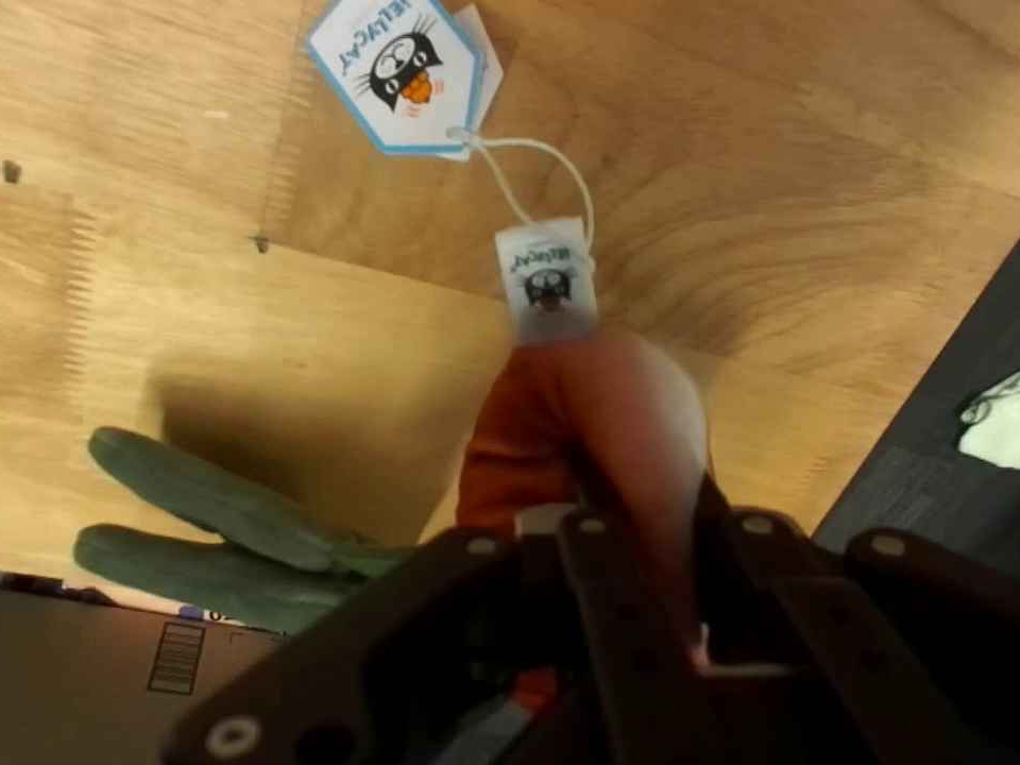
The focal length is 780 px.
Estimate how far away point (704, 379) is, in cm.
27.6
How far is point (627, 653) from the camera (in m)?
0.090
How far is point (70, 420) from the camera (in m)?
0.250
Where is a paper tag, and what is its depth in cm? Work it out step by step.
Pixel: (541, 251)
Edge pixels: (505, 289), (593, 273)
Span in pixels = sqrt((593 - 505)^2 + (289 - 273)^2) = 89 px
Actual span: about 2.0 cm
Depth = focal length * actual span / span in pixels = 780 * 2.0 / 89 = 17.5 cm
